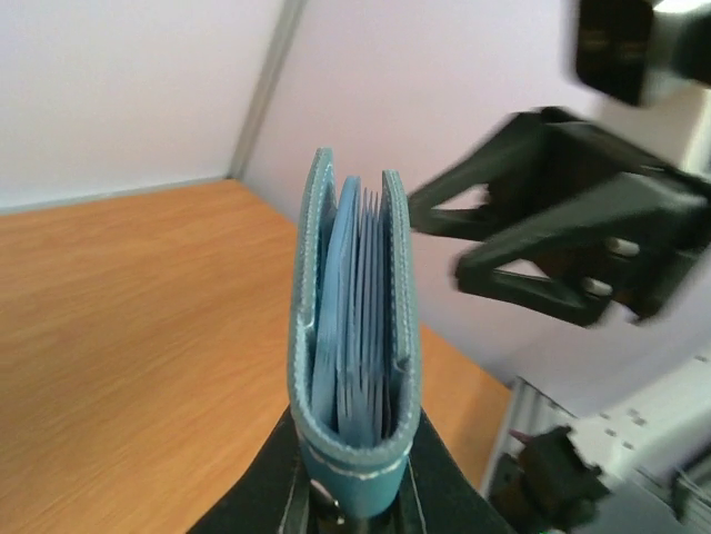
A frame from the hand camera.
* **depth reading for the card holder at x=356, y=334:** 6.7 centimeters
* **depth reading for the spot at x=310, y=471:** 6.1 centimeters
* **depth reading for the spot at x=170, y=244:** 67.8 centimeters
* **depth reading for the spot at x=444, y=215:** 20.4 centimeters
